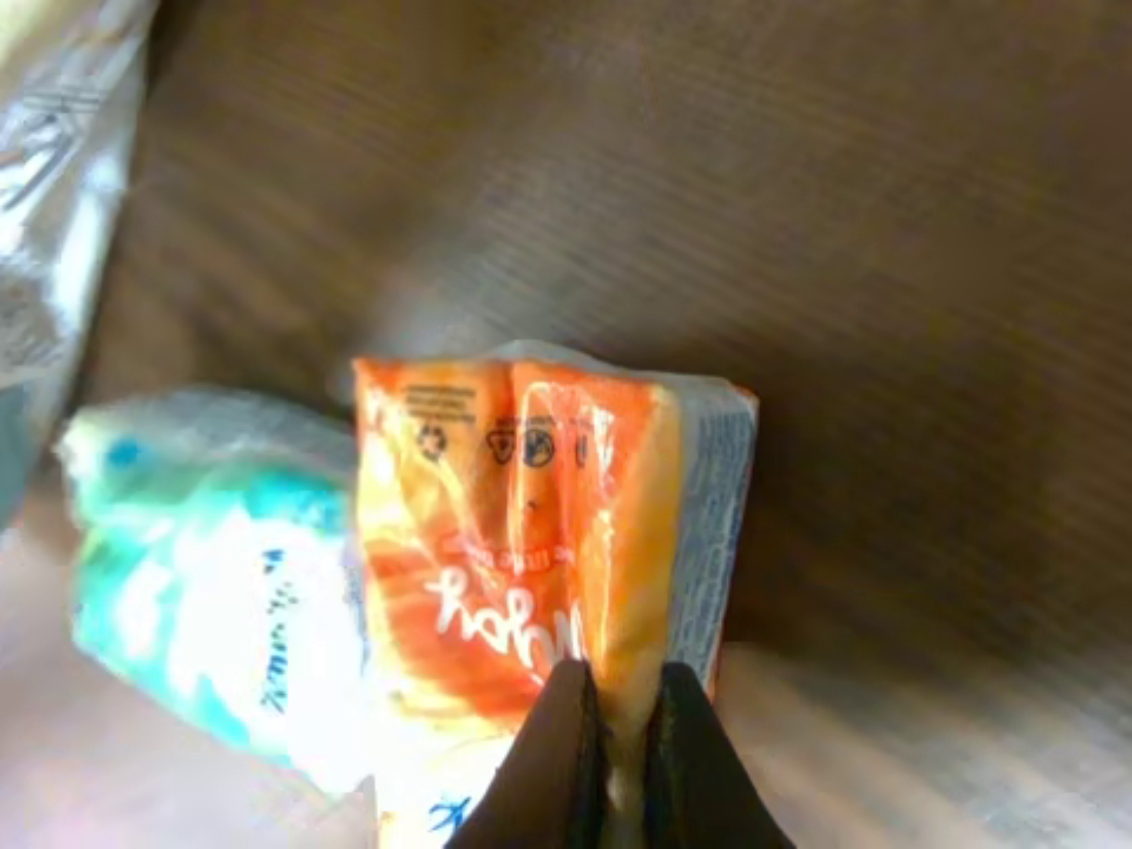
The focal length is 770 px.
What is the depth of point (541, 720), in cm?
7.5
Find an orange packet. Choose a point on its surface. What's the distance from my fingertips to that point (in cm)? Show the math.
Where the fingertips would meet: at (618, 702), depth ≈ 9.5 cm
Orange packet: at (557, 468), depth ≈ 8.9 cm
Forward = object depth − fingertip depth = 8.9 − 9.5 = -0.6 cm
Right of the fingertips ≈ -0.7 cm
Down from the fingertips ≈ -2.9 cm
Total distance = √(forward² + right² + down²) = √((-0.6)² + (-0.7)² + (-2.9)²) = 3.0 cm
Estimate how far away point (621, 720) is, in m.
0.082
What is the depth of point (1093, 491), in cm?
8.4
